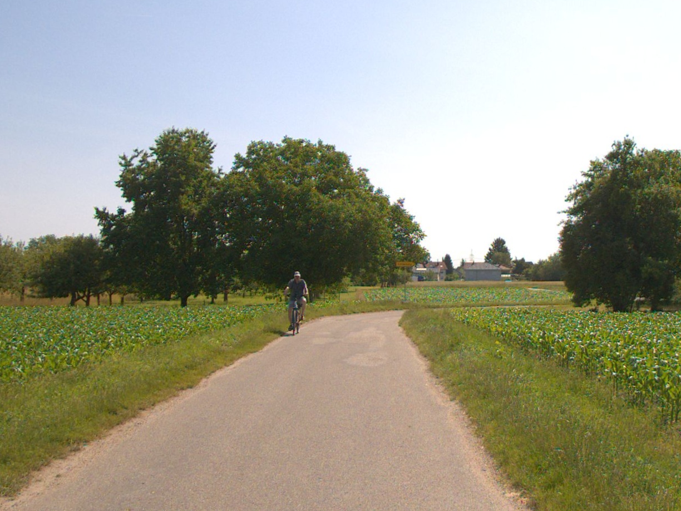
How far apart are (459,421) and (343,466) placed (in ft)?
9.31

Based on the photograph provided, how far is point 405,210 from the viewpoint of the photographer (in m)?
71.0

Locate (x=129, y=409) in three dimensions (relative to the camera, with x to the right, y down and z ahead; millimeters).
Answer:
(-2423, 1695, 10539)

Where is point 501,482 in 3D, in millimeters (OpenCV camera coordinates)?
(1251, 1691, 6905)

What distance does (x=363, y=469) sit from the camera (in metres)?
7.41

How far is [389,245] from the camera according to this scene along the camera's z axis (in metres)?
66.1

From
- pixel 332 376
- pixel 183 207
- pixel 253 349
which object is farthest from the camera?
pixel 183 207

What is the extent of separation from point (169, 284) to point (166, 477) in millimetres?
61623

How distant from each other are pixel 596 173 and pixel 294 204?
840 inches

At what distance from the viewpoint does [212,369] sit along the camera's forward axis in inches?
623

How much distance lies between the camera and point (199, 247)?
68.1 m

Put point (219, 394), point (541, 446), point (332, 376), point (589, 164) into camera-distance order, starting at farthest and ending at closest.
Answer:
point (589, 164) > point (332, 376) > point (219, 394) > point (541, 446)

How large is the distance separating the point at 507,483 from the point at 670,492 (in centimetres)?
150

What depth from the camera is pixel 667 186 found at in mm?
52130

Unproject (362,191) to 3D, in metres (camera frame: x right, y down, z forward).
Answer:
(1.78, -4.84, 71.95)

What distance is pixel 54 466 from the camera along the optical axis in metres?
7.70

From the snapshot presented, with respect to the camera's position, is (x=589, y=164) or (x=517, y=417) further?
(x=589, y=164)

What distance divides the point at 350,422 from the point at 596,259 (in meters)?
44.5

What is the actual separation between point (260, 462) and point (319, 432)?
5.13 feet

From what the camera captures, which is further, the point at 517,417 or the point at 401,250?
the point at 401,250

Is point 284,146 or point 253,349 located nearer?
point 253,349

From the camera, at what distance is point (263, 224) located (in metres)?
66.8

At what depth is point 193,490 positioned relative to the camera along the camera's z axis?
675 cm
